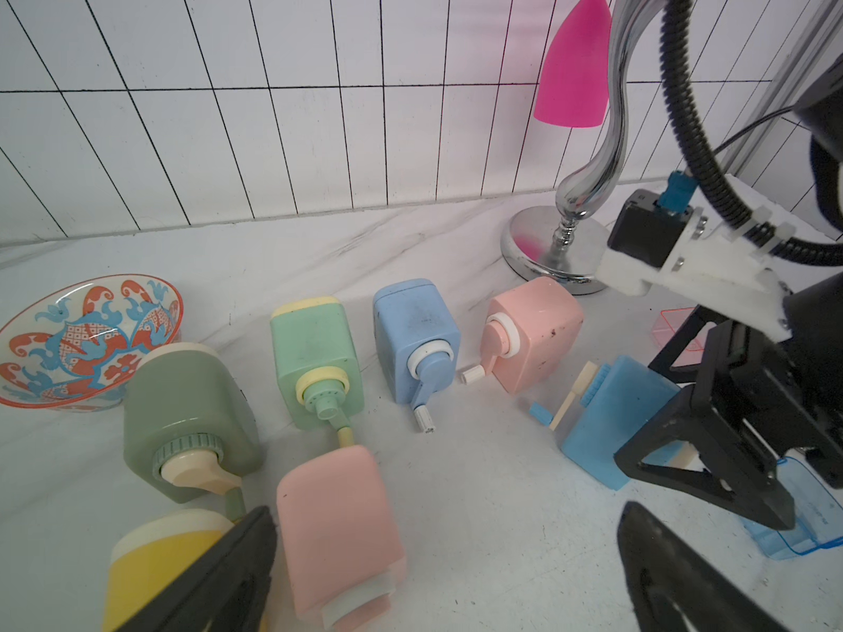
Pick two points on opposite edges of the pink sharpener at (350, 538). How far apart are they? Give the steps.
Real size ≈ 5.2 cm
Edge pixels: (285, 552), (397, 529)
Size in the image = √((397 - 285)² + (552 - 529)²) = 114 px
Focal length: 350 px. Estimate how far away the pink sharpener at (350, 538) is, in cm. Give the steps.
Distance from the camera = focal length · real size / size in the image = 350 · 5.2 / 114 = 16.0 cm
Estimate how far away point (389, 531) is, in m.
0.173
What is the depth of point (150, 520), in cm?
23.2
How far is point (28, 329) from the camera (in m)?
0.263
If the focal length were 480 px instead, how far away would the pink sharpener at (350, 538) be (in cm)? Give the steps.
Distance from the camera = focal length · real size / size in the image = 480 · 5.2 / 114 = 21.9 cm
